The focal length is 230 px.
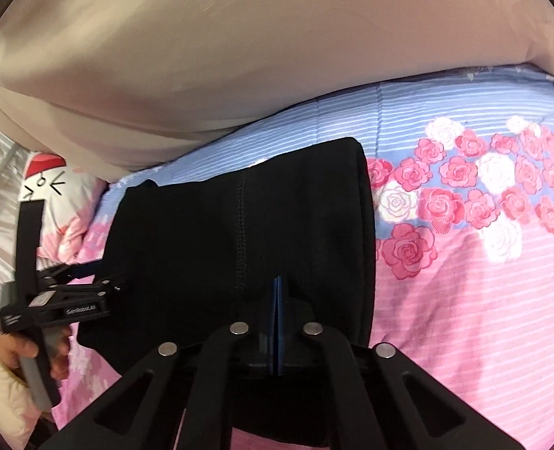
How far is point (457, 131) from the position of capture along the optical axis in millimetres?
149

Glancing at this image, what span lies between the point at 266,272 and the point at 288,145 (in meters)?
0.152

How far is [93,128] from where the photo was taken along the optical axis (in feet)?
0.981

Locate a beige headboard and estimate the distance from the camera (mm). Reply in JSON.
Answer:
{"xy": [207, 72], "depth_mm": 177}

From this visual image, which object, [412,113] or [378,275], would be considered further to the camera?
[412,113]

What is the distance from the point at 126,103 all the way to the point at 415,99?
333mm

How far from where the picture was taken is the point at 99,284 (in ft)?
0.538

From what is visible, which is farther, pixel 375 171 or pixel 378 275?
pixel 375 171

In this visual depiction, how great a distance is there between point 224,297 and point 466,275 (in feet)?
0.544

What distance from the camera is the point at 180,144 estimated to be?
343 millimetres

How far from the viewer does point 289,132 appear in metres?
0.259

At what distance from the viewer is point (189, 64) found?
0.165 meters

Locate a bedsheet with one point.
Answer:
[490,298]

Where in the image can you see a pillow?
[59, 189]

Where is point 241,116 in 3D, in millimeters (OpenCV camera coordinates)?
(-47, -140, 275)

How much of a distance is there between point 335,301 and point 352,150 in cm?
10.4

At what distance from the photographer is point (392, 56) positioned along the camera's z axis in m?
0.148

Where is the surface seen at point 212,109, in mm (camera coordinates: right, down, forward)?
(-78, -138, 248)

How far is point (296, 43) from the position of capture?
14.7 centimetres

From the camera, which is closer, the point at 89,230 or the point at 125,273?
the point at 125,273
